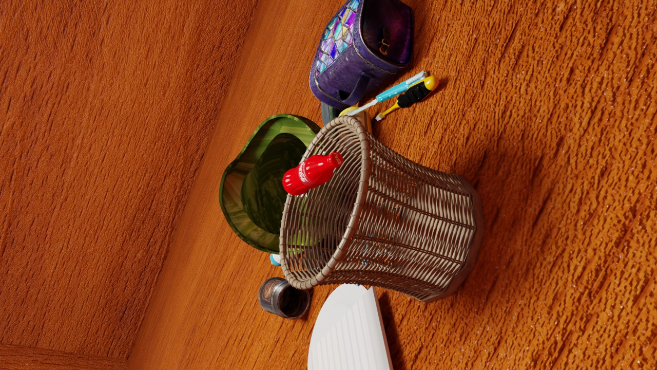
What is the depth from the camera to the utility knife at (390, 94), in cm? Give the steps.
Edge pixels: (348, 115), (427, 73)
Physical size parallel to the image plane ≈ 16.5 cm
Apparent size = √((427 − 348)² + (115 − 73)²) = 89 px
Focal length ≈ 470 px
Distance = focal length × physical size / apparent size = 470 × 16.5 / 89 = 87.1 cm
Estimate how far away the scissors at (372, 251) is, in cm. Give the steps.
Edge pixels: (384, 208), (358, 284)
Physical size parallel to the image plane ≈ 13.8 cm
Apparent size = √((384 − 358)² + (284 − 208)²) = 80 px
Distance = focal length × physical size / apparent size = 470 × 13.8 / 80 = 81.1 cm
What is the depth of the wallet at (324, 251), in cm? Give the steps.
Edge pixels: (338, 228), (307, 269)
Physical size parallel to the image plane ≈ 10.5 cm
Apparent size = √((338 − 307)² + (269 − 228)²) = 51 px
Distance = focal length × physical size / apparent size = 470 × 10.5 / 51 = 96.8 cm
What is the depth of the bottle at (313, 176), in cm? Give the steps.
Edge pixels: (284, 190), (341, 155)
Physical size parallel to the image plane ≈ 8.1 cm
Apparent size = √((341 − 284)² + (190 − 155)²) = 67 px
Distance = focal length × physical size / apparent size = 470 × 8.1 / 67 = 56.8 cm
